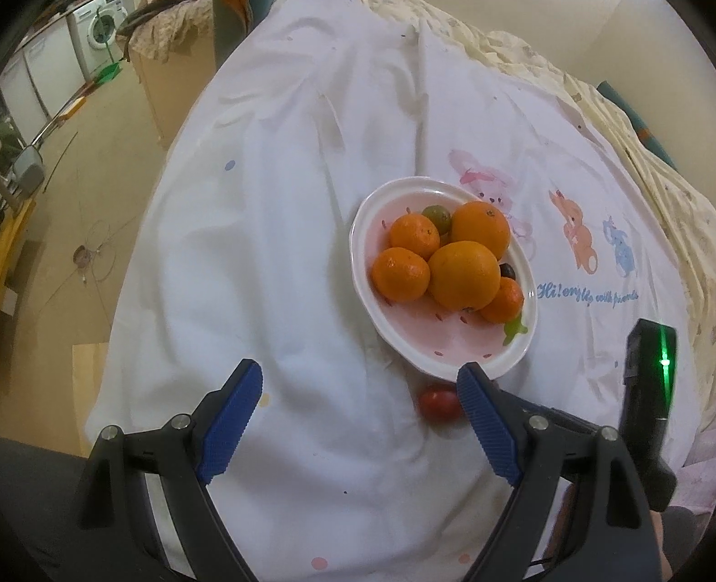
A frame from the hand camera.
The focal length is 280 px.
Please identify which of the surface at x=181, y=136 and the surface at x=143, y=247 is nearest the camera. Going with the surface at x=143, y=247.
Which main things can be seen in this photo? A dish of orange and green fruits, a round red item, a printed white cloth, a gripper with blue pads and a washing machine in the background.
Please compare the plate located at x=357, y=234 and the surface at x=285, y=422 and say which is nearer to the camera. Pretty sure it's the surface at x=285, y=422.
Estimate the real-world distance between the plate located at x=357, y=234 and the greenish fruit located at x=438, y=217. I get 83 millimetres.
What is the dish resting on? A white printed cloth
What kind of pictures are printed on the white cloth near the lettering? Cartoon animals
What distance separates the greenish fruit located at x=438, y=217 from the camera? Roughly 243 millimetres from the viewpoint.
